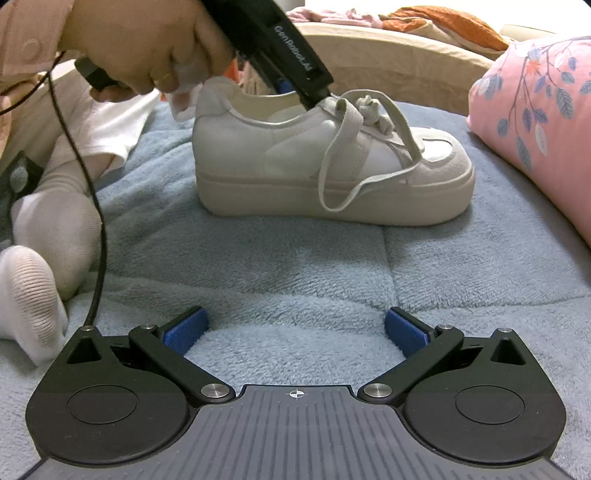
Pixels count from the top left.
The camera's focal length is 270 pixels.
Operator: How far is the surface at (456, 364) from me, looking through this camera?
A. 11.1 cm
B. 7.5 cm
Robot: B
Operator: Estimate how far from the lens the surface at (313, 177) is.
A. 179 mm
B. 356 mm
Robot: A
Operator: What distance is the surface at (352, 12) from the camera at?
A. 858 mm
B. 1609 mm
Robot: A
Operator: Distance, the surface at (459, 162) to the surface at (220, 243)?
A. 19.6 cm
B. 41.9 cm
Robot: A
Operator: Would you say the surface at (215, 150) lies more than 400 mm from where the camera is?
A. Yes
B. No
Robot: B
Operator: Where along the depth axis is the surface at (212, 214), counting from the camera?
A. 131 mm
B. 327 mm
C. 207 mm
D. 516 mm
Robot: C
